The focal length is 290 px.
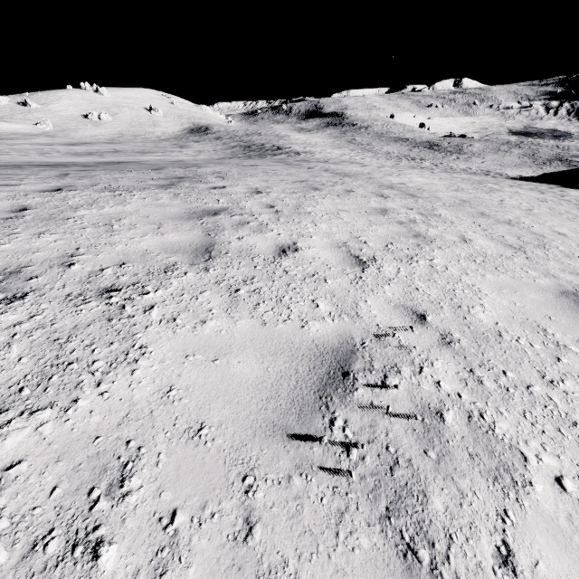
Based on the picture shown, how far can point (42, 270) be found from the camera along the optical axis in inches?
120

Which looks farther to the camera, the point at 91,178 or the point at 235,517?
the point at 91,178

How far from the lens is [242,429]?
5.90 feet

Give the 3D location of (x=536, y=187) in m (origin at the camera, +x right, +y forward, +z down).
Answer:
(19.25, 22.61, -7.95)

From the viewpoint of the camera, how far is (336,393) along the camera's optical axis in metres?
2.13

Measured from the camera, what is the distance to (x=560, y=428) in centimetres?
212

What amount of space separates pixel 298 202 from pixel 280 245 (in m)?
2.84

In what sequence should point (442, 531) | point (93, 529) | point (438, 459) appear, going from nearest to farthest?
point (93, 529), point (442, 531), point (438, 459)

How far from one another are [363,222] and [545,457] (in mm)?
4885

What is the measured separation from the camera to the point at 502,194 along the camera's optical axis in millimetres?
15141

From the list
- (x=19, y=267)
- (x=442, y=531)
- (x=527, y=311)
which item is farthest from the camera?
(x=527, y=311)

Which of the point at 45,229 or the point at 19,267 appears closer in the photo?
the point at 19,267

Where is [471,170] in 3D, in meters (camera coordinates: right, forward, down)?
(24.87, 39.50, -16.23)

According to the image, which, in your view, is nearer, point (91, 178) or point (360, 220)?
point (360, 220)

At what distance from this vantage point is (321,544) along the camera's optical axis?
1.35m

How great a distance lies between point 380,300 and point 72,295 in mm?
3177

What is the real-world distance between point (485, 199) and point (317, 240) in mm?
11223

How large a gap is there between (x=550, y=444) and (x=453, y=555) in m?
1.19

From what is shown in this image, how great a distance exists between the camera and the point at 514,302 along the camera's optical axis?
379 centimetres

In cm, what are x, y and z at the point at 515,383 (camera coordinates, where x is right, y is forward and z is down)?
(193, 247, 80)

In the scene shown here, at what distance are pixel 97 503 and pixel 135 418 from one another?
17.8 inches

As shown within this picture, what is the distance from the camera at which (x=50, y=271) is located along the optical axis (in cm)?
305

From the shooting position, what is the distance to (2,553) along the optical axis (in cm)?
120
